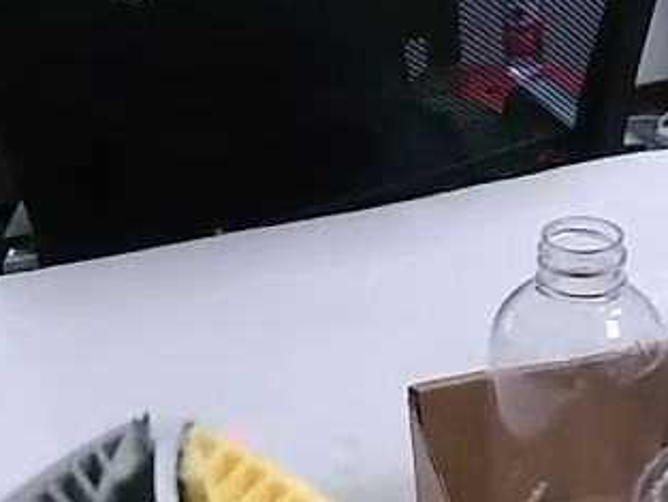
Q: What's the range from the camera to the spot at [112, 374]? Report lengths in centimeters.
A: 42.1
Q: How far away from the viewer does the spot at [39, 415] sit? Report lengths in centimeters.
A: 40.1
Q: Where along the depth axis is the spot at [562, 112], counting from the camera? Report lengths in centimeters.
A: 78.9
